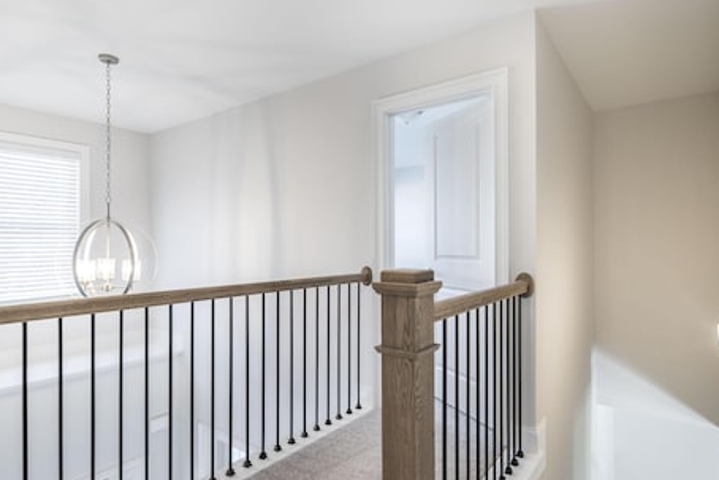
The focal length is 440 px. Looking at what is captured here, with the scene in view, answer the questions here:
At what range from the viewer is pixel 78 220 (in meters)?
4.53

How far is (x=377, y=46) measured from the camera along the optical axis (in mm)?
2805

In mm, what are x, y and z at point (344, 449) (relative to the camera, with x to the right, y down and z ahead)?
(-81, 1175, 2490)

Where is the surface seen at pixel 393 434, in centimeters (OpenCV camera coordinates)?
(11, 62, 140)

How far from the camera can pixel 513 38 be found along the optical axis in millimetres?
2381

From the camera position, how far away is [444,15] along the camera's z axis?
7.90 ft

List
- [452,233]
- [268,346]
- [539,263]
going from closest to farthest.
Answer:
[539,263] < [452,233] < [268,346]

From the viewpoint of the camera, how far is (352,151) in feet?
10.3

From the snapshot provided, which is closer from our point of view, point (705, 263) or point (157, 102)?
point (705, 263)

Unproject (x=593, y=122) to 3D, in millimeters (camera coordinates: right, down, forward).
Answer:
(2067, -1037, 3814)

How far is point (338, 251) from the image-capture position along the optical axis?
3.23m

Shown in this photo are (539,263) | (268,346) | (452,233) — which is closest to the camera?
(539,263)

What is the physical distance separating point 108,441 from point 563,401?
392cm

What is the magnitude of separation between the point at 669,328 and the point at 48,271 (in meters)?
5.58

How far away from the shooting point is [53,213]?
14.3 ft

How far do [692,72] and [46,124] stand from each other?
17.9 ft

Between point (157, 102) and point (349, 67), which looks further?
point (157, 102)

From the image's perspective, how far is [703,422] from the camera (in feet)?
11.2

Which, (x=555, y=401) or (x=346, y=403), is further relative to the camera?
(x=346, y=403)

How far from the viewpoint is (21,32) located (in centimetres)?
268

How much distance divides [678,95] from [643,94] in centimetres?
29

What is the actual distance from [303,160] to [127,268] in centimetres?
150

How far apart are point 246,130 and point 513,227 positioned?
258cm
